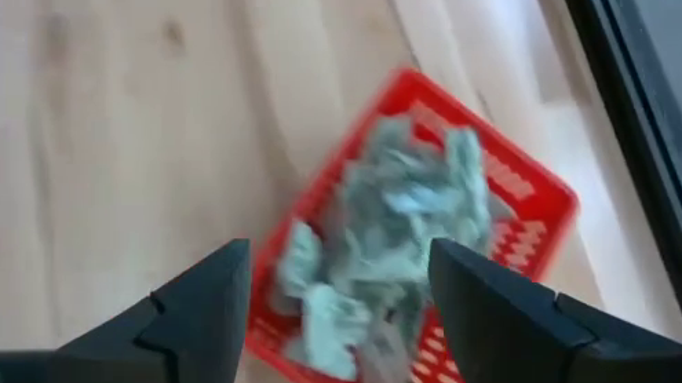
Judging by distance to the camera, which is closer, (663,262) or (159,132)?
(159,132)

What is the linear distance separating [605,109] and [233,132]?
253 mm

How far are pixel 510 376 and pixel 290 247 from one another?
0.127 meters

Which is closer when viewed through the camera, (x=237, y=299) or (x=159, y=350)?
(x=159, y=350)

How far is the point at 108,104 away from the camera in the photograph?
241 millimetres

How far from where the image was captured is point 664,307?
0.967 feet

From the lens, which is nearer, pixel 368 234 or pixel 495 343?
pixel 495 343

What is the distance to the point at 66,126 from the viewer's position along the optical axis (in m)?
0.233

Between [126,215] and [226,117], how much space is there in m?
0.077

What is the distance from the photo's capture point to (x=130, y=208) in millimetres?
231

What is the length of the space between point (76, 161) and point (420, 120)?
0.609 feet

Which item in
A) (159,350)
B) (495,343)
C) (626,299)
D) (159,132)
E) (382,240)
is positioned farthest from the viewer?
(626,299)

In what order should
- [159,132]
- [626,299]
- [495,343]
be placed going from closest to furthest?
[495,343] → [159,132] → [626,299]

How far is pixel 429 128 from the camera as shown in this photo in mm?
244

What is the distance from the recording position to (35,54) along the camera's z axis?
0.237 meters

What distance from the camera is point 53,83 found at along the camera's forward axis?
236 millimetres

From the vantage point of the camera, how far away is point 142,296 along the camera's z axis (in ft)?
0.734

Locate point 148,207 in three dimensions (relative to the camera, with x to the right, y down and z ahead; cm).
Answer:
(-10.4, 0.8, 23.4)

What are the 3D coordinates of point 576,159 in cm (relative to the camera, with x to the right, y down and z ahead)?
(15.4, -2.1, 30.5)

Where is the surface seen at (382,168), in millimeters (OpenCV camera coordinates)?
(20, -11, 227)

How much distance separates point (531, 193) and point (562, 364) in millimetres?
190

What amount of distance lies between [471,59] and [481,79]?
15 millimetres

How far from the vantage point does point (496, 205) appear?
246 mm
